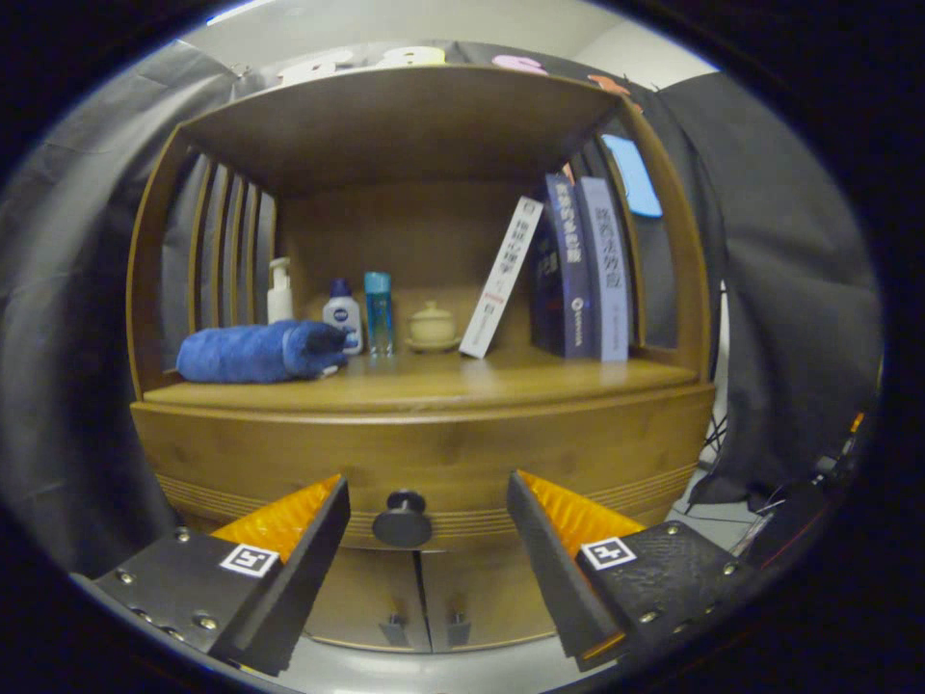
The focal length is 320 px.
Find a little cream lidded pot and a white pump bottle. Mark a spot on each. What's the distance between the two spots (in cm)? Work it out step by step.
Little cream lidded pot: pixel (432, 326), depth: about 44.2 cm
White pump bottle: pixel (278, 291), depth: about 44.9 cm
Gap across the image: about 25.1 cm
Depth gap = 44.9 - 44.2 = 0.7 cm
Straight-line distance = sqrt(gap across the image^2 + depth gap^2) = sqrt(25.1^2 + 0.7^2) = 25.1 cm
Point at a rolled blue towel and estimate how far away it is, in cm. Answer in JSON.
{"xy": [258, 352], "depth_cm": 26.2}
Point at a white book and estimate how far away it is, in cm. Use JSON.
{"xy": [502, 278], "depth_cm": 37.0}
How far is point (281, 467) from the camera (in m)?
0.200
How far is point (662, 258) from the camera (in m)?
0.584
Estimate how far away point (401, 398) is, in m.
0.216
